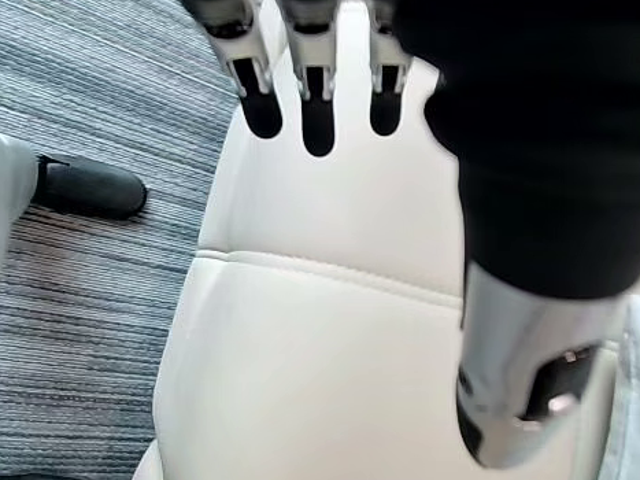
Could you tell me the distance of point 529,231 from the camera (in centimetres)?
6.1

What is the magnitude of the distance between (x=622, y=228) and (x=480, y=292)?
0.025 m

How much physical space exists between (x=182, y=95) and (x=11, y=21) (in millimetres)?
215

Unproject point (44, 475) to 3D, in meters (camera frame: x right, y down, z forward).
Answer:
(-0.335, 0.286, 0.558)

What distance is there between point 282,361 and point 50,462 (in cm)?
46.6

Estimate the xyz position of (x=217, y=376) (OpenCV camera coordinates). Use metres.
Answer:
(-0.069, 0.091, 0.294)

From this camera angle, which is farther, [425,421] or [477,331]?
[425,421]

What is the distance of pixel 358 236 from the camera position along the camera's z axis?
27.4 centimetres

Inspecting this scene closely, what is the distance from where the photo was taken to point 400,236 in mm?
275

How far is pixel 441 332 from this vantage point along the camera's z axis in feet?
0.928

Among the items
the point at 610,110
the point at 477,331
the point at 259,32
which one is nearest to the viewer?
the point at 610,110

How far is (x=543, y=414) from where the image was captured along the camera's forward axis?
3.06 inches

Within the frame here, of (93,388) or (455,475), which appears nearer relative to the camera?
(455,475)

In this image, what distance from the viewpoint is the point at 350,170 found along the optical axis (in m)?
0.281

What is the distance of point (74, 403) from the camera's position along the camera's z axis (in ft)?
1.877

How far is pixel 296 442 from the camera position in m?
0.261

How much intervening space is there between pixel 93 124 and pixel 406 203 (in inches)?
19.32

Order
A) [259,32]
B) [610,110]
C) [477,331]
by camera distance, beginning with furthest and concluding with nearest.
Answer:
[259,32], [477,331], [610,110]

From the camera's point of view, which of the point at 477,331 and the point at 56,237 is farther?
the point at 56,237

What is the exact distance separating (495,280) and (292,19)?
0.346ft

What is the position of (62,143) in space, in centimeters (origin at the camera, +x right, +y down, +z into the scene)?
(-33.2, -12.7, 56.9)

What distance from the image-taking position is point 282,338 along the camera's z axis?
0.274 metres

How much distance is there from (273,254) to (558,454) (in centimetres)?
29.3
